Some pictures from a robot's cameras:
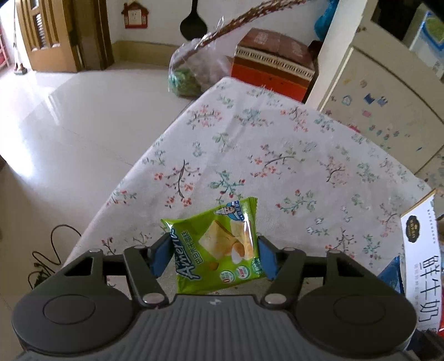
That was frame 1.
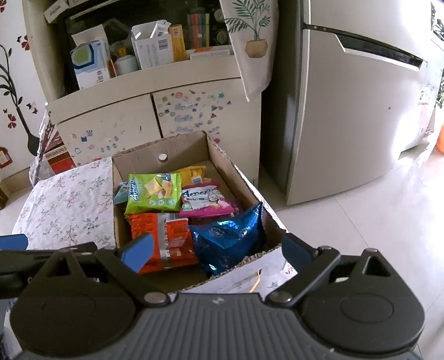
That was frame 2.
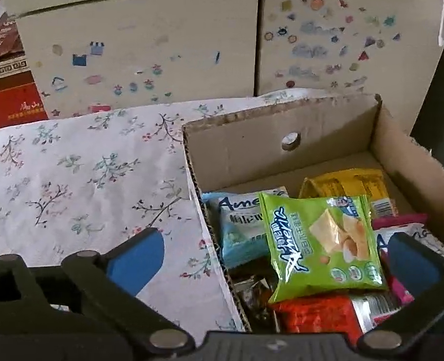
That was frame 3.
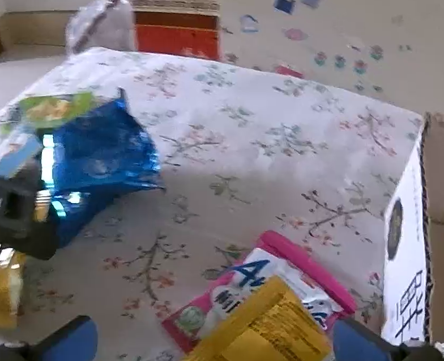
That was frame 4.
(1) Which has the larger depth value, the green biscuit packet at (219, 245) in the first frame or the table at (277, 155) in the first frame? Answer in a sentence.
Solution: The table is the more distant one.
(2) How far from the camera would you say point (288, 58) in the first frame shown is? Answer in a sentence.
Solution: The depth is 40.1 centimeters.
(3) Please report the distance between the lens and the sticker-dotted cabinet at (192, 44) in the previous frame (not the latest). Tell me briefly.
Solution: Close to 36.2 centimeters.
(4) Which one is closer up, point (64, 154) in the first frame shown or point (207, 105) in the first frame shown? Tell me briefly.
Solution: Point (207, 105) in the first frame shown.
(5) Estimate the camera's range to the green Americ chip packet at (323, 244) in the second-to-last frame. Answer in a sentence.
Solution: I'd estimate 20.7 centimeters.
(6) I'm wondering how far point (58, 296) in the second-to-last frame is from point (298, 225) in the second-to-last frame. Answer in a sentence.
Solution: The distance is about 15.0 centimeters.
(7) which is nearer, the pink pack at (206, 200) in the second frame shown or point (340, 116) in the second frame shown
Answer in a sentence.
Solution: It's the pink pack at (206, 200) in the second frame shown.
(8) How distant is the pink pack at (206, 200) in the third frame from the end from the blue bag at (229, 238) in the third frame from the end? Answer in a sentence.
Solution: I get 8.9 centimeters.
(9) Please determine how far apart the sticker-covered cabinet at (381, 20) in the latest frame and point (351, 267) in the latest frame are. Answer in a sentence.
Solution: The distance is about 20.6 centimeters.
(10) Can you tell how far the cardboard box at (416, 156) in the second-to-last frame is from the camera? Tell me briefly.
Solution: Roughly 28.4 centimeters from the viewpoint.
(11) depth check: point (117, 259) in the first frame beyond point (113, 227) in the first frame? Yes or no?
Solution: no
